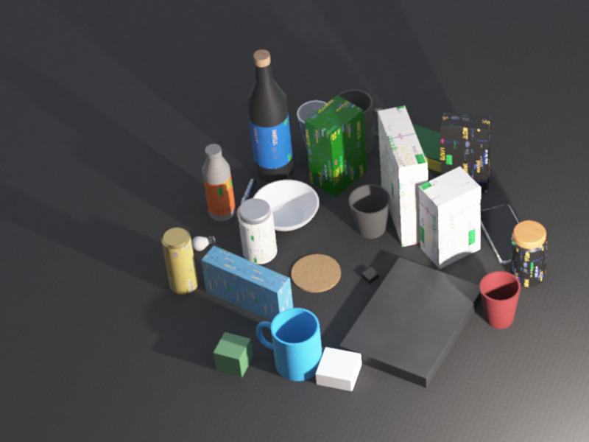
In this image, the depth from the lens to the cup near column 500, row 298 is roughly 3.2 m.
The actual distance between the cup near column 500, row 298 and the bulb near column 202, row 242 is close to 0.6 m.
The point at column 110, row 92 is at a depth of 3.7 m.
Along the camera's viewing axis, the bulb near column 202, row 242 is 3.3 m out.
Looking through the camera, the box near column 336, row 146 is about 3.3 m away.
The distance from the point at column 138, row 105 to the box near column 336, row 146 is 0.5 m.
